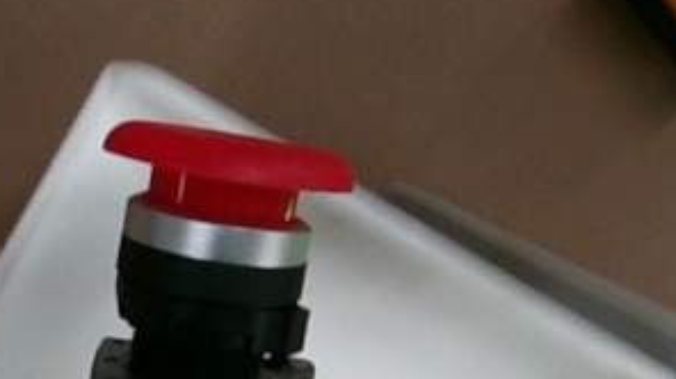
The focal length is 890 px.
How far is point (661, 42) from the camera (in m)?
0.408
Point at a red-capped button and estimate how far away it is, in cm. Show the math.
Position in the image: (211, 174)
Opposite edges: (219, 222), (234, 135)
Size in the image = sqrt((234 - 219)**2 + (222 - 135)**2) = 88 px
Actual size ~ 1.3 cm
Depth = focal length * actual size / size in the image = 890 * 1.3 / 88 = 13.1 cm
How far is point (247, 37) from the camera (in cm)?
37.8
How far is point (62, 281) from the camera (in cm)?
23.3
